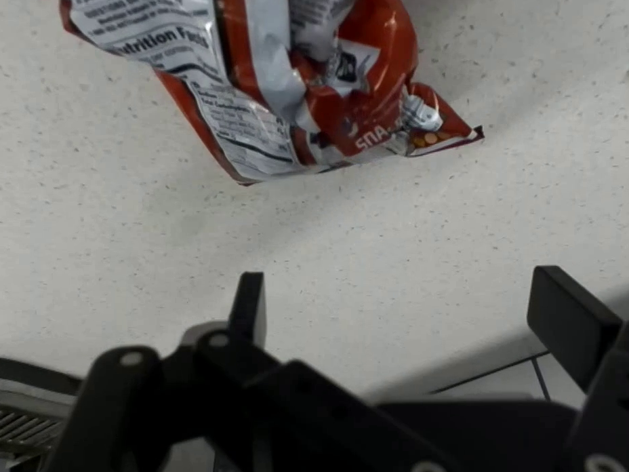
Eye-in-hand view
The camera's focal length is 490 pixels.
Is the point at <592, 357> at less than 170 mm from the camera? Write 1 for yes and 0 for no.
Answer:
1
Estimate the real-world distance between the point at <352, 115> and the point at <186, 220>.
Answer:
About 166 mm.
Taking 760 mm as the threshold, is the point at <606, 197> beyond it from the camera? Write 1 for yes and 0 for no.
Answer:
0
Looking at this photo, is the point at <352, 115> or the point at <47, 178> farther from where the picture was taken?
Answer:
Looks like the point at <47, 178>.
